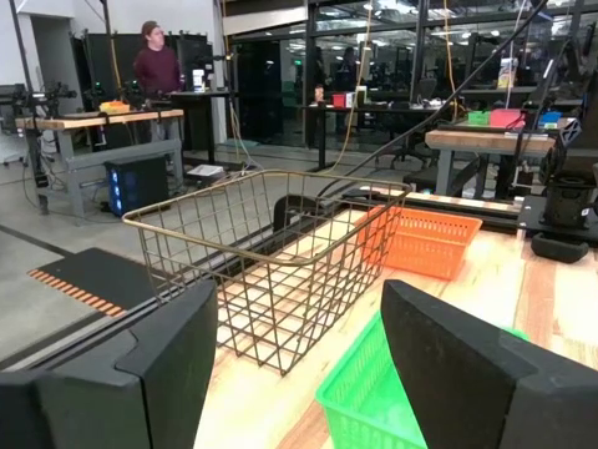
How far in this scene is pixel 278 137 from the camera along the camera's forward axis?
16.357 feet

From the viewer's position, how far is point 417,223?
2.075ft

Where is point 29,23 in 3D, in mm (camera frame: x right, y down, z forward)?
(-3009, -2251, 4248)

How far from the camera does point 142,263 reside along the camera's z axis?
7.901 feet

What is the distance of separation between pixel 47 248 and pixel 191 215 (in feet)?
3.275

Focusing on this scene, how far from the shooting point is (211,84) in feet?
12.834

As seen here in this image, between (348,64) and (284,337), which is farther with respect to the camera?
(348,64)

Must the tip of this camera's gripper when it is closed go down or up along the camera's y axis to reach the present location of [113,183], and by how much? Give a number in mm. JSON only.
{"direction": "up", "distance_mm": 347}

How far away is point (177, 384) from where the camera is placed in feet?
0.239

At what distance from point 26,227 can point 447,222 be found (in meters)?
3.336

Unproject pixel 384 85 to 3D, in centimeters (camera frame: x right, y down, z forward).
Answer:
(87.5, -143.8, 425.9)

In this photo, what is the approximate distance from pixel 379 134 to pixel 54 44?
12.728ft

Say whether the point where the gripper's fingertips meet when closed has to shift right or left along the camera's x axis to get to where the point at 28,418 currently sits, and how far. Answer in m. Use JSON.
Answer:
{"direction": "left", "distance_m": 0.026}

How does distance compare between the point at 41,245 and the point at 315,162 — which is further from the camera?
the point at 315,162

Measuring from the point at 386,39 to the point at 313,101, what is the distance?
3.106 ft

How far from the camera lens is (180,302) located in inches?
3.48

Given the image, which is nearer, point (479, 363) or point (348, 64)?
point (479, 363)

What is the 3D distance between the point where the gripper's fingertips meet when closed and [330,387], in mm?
183

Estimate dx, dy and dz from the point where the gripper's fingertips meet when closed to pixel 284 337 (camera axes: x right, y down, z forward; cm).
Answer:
(-1.6, 9.5, 30.2)

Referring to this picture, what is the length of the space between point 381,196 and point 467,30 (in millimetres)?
3533

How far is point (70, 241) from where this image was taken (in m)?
2.736

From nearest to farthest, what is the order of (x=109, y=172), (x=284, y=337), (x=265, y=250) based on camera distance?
1. (x=284, y=337)
2. (x=265, y=250)
3. (x=109, y=172)

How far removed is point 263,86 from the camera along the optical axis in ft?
15.737

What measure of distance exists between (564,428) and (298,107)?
4.655 m

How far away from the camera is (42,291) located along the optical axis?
206.5 cm

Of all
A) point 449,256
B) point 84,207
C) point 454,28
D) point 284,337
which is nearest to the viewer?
point 284,337

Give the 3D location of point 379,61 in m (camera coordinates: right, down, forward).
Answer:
(0.813, -1.663, 4.200)
